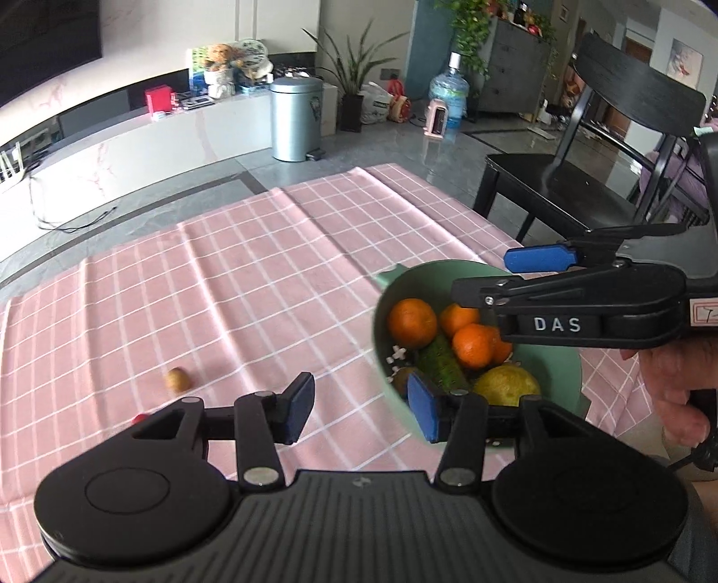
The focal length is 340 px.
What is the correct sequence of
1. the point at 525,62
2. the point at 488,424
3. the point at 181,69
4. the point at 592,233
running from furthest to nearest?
the point at 525,62 → the point at 181,69 → the point at 592,233 → the point at 488,424

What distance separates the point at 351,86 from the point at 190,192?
116.1 centimetres

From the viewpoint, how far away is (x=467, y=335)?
0.295 m

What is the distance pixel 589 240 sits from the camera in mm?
172

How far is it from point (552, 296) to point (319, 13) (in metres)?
2.137

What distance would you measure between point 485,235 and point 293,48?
5.790 ft

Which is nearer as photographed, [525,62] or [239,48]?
[239,48]

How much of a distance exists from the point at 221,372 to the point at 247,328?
61 mm

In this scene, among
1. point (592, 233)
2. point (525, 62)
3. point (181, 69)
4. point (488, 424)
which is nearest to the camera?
point (488, 424)

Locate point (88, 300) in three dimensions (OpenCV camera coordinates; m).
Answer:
(-0.370, 0.001, 0.344)

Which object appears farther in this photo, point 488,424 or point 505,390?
point 505,390

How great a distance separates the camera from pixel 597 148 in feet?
10.425

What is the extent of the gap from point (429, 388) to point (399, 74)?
8.515 feet

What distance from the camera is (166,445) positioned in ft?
0.205

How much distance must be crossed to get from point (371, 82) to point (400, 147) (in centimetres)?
57.2

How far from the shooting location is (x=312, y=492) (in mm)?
55

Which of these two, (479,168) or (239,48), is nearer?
(239,48)

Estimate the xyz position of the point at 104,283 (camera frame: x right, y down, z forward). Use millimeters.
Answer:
(-361, -23, 370)

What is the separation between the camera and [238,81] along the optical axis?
140.6cm

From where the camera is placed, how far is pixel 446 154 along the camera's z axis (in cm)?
182.9

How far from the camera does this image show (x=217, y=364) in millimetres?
316

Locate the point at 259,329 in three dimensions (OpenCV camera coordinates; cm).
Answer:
(-11.0, 3.2, 35.1)

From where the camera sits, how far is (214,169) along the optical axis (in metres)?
1.445
